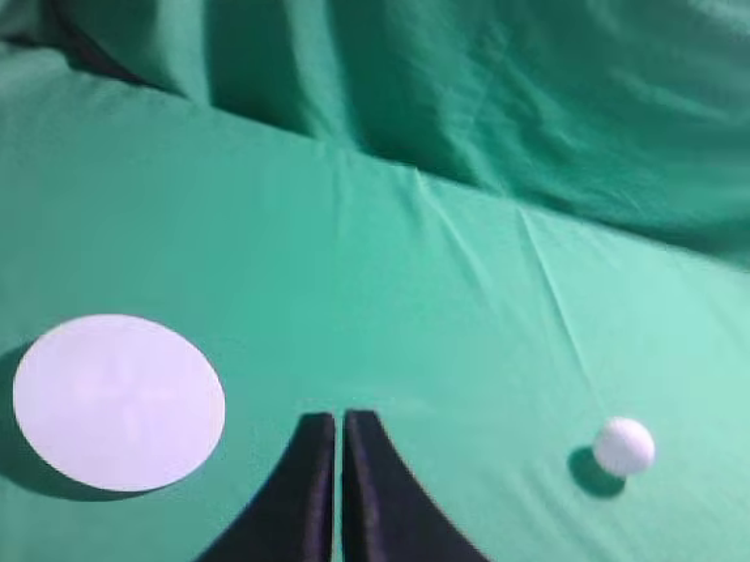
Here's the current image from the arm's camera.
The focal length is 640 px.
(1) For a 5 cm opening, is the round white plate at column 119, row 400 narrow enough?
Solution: no
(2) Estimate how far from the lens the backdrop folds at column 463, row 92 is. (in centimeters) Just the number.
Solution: 69.9
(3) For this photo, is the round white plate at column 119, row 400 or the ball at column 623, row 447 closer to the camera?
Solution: round white plate
